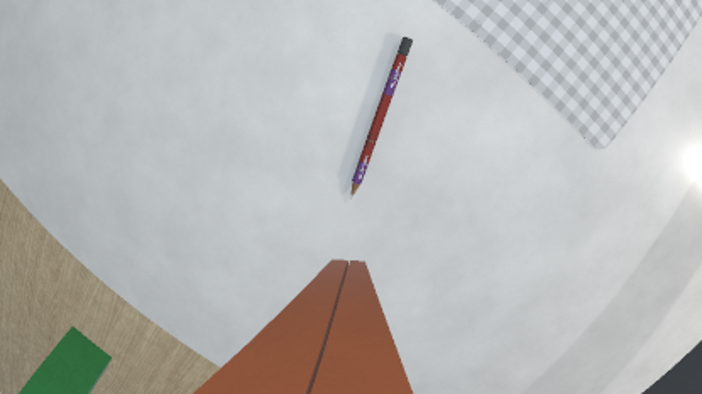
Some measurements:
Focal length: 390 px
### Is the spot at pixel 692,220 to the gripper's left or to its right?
right

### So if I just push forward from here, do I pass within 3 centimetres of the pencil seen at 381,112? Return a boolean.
true

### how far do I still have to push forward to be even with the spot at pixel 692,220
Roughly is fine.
19 centimetres

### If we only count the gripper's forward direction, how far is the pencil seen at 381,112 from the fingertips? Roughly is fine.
17 centimetres

